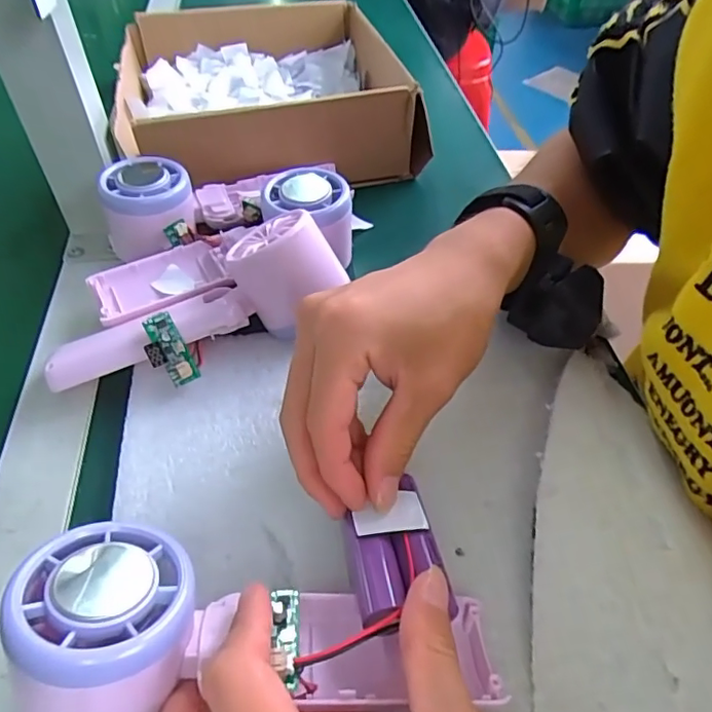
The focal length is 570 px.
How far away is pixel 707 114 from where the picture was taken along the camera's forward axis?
0.775 ft

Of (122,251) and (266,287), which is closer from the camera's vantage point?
(266,287)

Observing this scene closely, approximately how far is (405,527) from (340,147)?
29.8 cm

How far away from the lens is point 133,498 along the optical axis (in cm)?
26.6

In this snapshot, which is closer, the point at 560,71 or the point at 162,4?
the point at 162,4

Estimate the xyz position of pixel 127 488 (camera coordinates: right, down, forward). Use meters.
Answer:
(-0.107, 0.062, 0.269)

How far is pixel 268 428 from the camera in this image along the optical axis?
11.54 inches

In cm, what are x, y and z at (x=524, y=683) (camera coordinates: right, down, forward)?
(6.4, 12.4, 21.7)

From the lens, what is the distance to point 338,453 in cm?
22.5

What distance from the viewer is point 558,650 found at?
0.215 meters

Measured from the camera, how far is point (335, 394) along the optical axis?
0.220 metres

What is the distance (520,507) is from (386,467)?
74 mm

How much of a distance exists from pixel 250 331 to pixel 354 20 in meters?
0.388

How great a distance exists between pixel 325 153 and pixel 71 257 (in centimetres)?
19.4

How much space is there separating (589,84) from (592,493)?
0.765ft

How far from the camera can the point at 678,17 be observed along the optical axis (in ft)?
0.942

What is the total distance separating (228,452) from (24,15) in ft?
0.836

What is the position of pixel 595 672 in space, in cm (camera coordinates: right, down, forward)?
(8.8, 11.6, 21.1)

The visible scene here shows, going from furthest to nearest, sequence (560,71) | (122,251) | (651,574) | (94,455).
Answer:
(560,71)
(122,251)
(94,455)
(651,574)

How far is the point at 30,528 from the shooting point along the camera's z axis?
0.266 m

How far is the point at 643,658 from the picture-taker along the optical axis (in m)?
0.211

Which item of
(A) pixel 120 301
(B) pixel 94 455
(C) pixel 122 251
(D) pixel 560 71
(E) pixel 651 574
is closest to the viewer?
(E) pixel 651 574

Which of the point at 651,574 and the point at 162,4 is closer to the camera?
the point at 651,574
